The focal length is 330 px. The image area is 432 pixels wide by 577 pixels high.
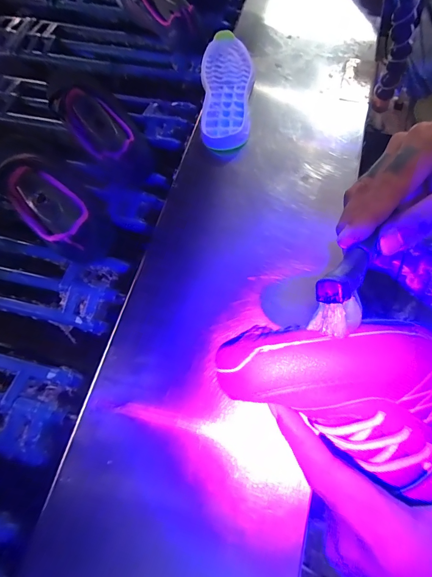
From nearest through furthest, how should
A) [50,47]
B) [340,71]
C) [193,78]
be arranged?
[340,71] < [193,78] < [50,47]

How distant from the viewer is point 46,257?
49.3cm

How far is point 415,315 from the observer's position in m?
0.401

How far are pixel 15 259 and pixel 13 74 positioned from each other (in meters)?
0.362

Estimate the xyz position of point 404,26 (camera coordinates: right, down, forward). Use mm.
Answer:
(218, -306, 296)

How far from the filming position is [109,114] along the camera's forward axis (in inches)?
17.23

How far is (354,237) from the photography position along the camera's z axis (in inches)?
6.97

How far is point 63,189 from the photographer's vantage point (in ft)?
1.423

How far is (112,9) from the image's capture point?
22.99 inches

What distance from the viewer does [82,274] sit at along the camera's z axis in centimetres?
46.7

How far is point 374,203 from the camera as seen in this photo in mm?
171

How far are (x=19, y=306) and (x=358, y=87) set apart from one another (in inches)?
21.76

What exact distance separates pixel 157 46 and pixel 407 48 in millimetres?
443

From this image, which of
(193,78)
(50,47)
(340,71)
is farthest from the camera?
(50,47)

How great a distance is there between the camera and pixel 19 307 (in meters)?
0.487

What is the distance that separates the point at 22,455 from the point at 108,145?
14.20 inches

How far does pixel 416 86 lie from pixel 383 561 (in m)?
0.726

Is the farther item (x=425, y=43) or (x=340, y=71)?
(x=425, y=43)

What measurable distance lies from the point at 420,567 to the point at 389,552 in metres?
0.017

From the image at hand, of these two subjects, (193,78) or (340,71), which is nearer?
(340,71)

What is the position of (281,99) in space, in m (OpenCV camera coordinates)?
(0.100, -0.289, 0.438)

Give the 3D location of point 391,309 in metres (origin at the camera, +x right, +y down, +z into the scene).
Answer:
(0.242, 0.023, 0.416)

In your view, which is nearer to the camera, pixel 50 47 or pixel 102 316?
pixel 102 316
